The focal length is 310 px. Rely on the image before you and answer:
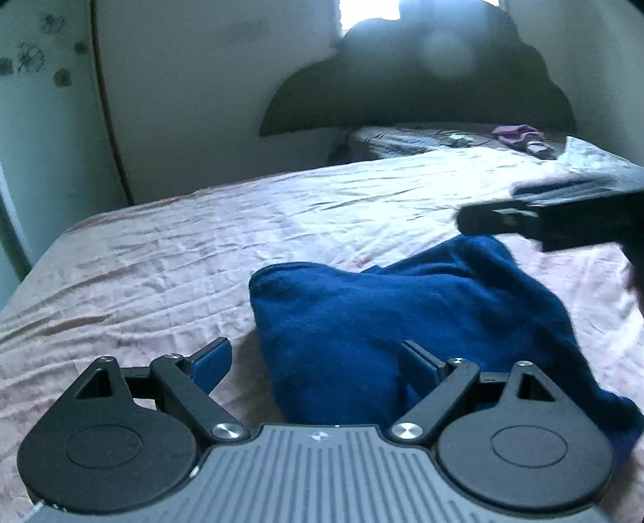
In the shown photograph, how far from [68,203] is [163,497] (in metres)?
1.228

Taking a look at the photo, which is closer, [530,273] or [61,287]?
[530,273]

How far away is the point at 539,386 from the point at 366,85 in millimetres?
1442

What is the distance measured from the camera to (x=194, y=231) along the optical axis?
43.1 centimetres

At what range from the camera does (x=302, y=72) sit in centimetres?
117.0

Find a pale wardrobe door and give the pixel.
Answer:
(44, 139)

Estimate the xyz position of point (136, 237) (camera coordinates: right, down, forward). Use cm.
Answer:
(-30.9, -4.3, 44.1)

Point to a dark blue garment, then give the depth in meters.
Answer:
[405, 316], 0.159 meters

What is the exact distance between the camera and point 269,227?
41.4cm

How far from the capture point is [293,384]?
0.151m

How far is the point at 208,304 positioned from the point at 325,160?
1.247m

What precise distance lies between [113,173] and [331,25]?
1.234 metres

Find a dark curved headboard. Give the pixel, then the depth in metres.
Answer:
(405,90), 1.256 metres

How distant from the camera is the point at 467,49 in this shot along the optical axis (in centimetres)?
115.7

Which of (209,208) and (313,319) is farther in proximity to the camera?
(209,208)

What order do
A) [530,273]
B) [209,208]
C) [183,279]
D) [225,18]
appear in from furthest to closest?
[225,18] > [209,208] > [183,279] > [530,273]

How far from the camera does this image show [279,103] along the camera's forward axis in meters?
1.232

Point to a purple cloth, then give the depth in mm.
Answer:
(517, 133), 953 mm

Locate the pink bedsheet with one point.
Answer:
(179, 250)

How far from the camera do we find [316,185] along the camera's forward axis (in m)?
0.544

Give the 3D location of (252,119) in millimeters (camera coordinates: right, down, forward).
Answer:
(-314, -648, 1255)

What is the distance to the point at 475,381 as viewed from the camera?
0.082 metres
